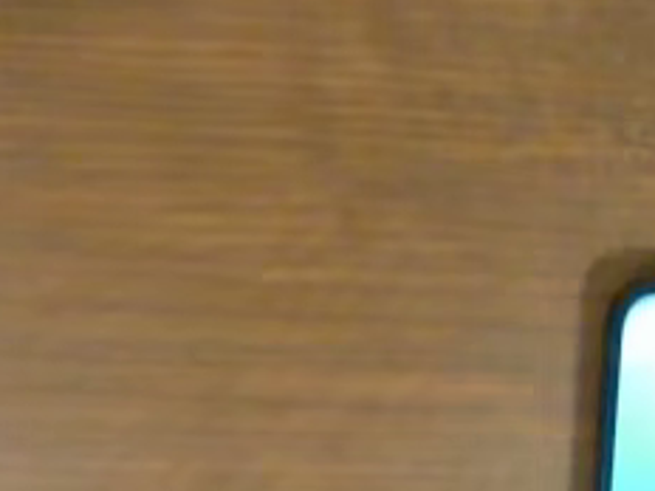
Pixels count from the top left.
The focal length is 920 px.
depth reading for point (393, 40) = 17.7 centimetres
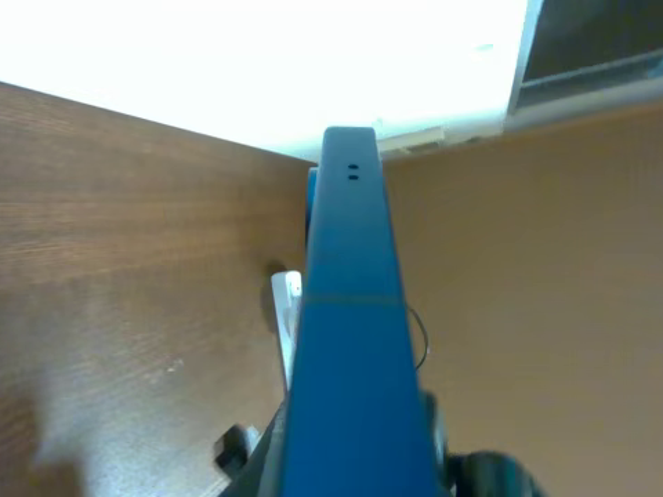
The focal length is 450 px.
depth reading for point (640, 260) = 82.4 centimetres
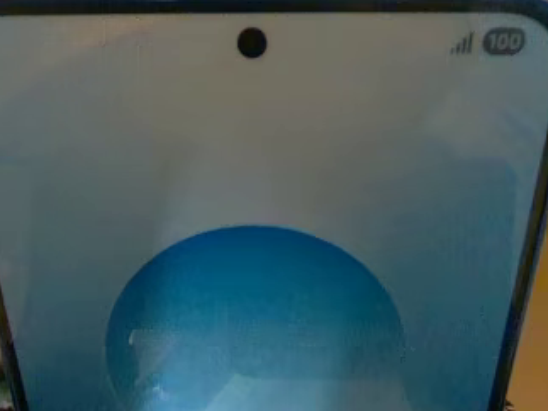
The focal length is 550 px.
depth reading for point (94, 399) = 8.1 centimetres
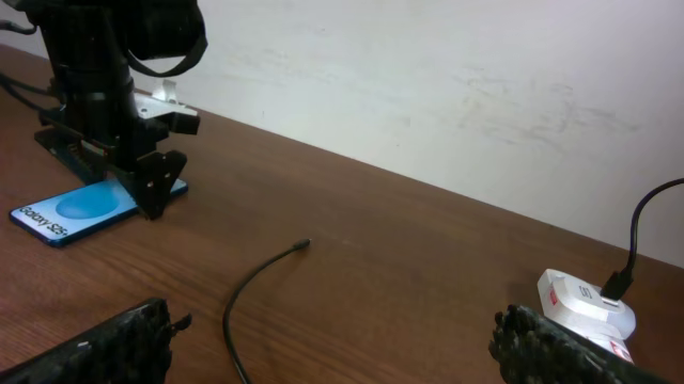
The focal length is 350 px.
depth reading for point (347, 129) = 63.1 centimetres
